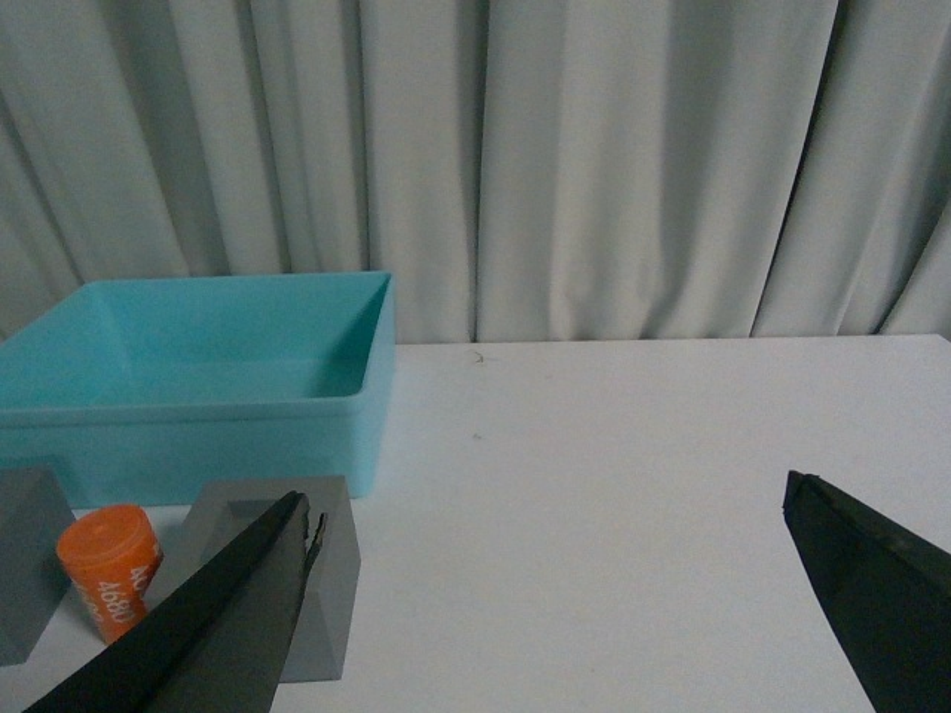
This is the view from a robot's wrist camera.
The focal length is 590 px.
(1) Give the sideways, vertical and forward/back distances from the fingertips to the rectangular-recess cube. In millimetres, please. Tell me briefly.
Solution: 89 millimetres left, 188 millimetres down and 128 millimetres forward in the hand's frame.
